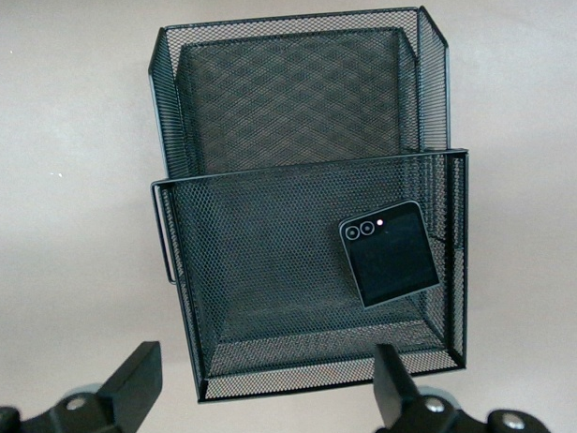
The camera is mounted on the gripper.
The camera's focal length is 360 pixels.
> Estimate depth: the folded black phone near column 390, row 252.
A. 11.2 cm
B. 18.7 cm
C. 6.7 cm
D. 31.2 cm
D
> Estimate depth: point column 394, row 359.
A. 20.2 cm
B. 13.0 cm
B
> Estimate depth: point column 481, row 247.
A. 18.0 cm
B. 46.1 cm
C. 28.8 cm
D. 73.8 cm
B
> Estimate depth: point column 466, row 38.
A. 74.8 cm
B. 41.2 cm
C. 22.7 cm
B
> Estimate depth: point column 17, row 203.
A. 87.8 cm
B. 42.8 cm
B
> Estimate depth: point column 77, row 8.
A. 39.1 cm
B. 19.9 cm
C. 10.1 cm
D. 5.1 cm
A
